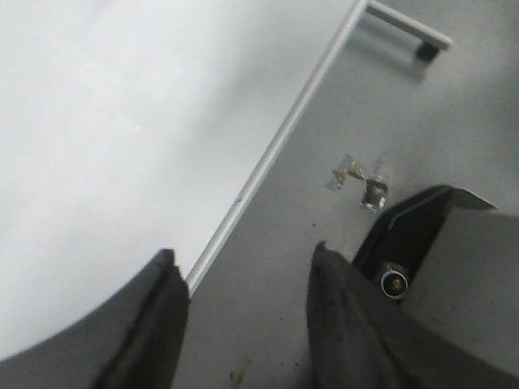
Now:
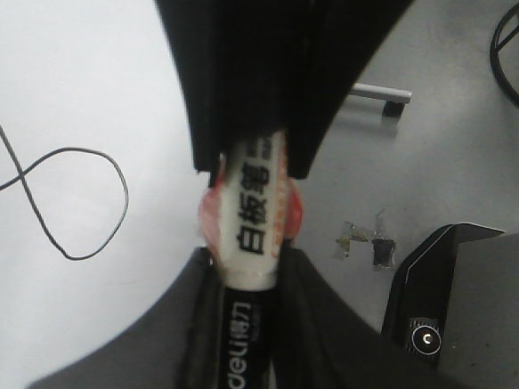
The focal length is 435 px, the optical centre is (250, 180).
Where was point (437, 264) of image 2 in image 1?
[423, 220]
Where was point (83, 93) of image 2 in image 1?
out of view
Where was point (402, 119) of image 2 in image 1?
[433, 66]
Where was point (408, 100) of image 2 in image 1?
[445, 46]
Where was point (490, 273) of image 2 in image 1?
[475, 244]
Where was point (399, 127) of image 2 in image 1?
[427, 73]
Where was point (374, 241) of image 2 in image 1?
[369, 181]
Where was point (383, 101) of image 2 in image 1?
[418, 40]
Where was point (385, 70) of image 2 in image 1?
[432, 8]
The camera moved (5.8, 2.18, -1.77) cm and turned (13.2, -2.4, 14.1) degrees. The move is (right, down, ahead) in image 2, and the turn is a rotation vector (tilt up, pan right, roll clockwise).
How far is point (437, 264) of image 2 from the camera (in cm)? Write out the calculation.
Match in image 1: (423, 220)
Lens distortion: small
Without the rotation = (423, 220) rotated by (-13.2, 2.4, -14.1) degrees = (469, 276)
Parallax in x = 469 - 437 = 32 px
Pixels from centre = 469 - 250 = 219 px
Depth = (focal length * move right - pixels from centre * move ahead) / parallax = (435 * 5.8 - 219 * (-1.77)) / 32 = (2523 - (-387.63)) / 32 = 2910.63 / 32 = 91.0 cm
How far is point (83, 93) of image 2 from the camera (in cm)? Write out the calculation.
Match in image 1: out of view, so can't triangulate
Depth by eye: about 31.9 cm
